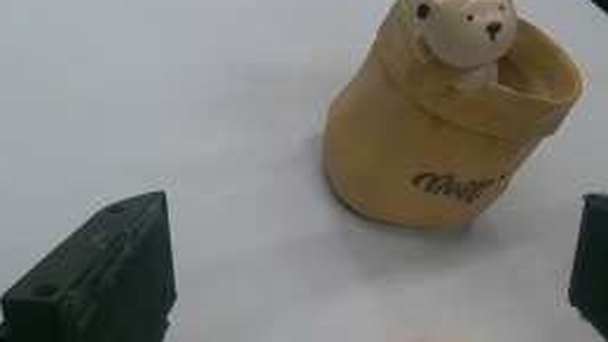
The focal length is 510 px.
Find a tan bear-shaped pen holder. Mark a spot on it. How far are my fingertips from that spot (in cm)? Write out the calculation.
Where the fingertips would meet: at (363, 246), depth: about 11.4 cm
Tan bear-shaped pen holder: at (464, 90), depth: about 16.7 cm
Ahead = object depth - fingertip depth = 16.7 - 11.4 = 5.3 cm
Right of the fingertips: about 3.8 cm
Down from the fingertips: about -4.8 cm
Straight-line distance = sqrt(ahead^2 + right^2 + down^2) = sqrt(5.3^2 + 3.8^2 + (-4.8)^2) = 8.1 cm
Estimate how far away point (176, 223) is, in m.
0.19
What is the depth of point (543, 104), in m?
0.18
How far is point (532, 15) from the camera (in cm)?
44.7
